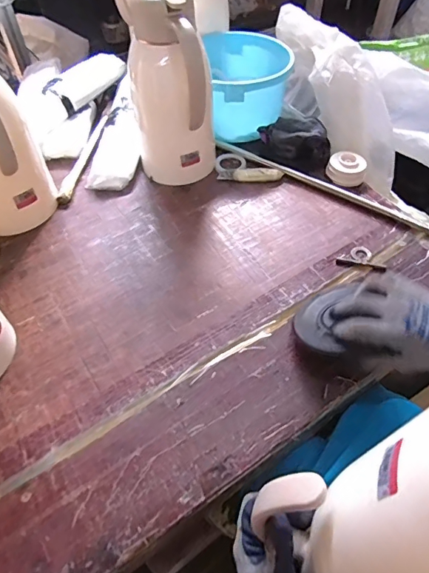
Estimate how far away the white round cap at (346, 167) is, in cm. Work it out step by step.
Opposite edges: (325, 169), (366, 169)
Physical span ~ 7.0 cm
Apparent span = 366 - 325 = 41 px
Focal length ~ 430 px
Depth = focal length * physical span / apparent span = 430 * 7.0 / 41 = 73.4 cm
